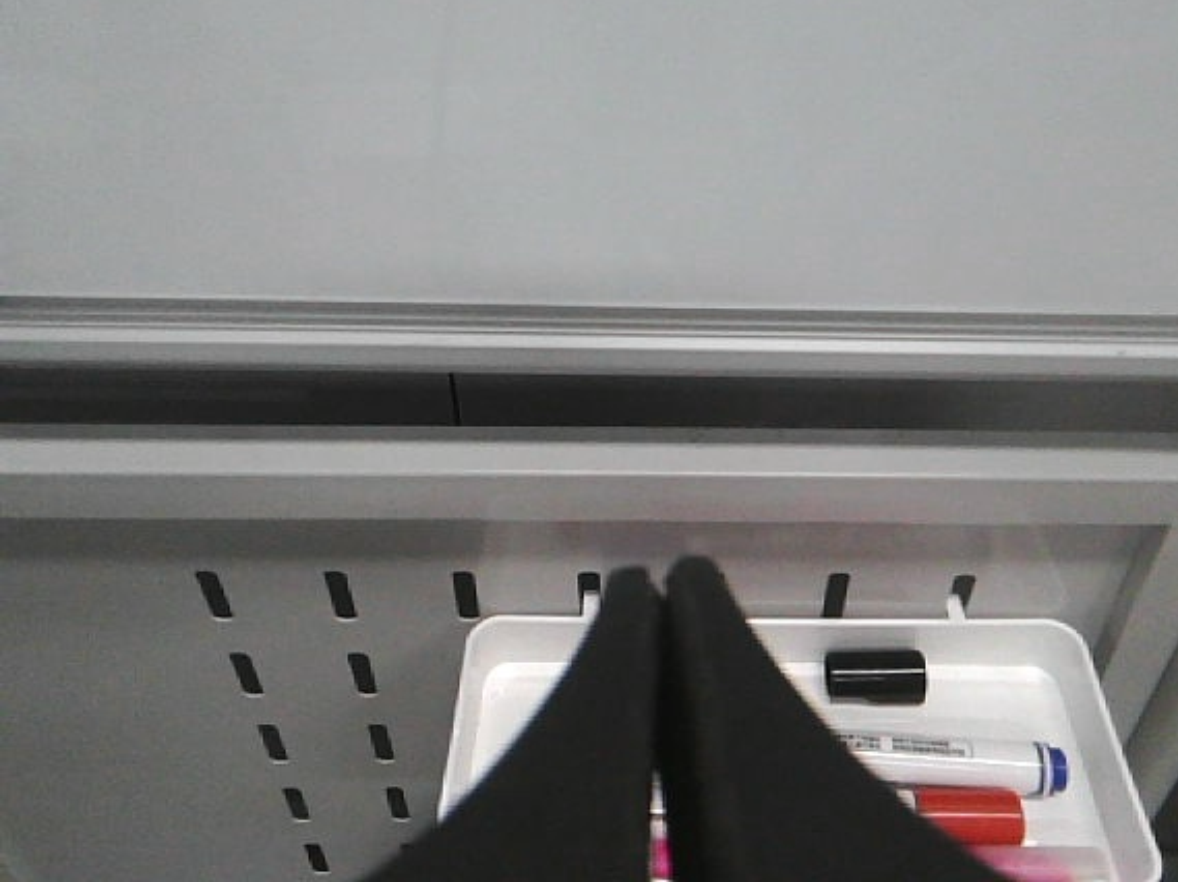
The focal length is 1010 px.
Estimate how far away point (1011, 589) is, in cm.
35.4
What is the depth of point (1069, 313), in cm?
28.0
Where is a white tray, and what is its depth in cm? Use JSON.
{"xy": [1036, 651], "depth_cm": 34.3}
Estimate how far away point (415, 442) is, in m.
0.30
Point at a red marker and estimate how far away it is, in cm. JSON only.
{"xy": [963, 812], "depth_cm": 30.8}
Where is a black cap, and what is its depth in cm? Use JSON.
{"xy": [876, 673], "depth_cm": 33.9}
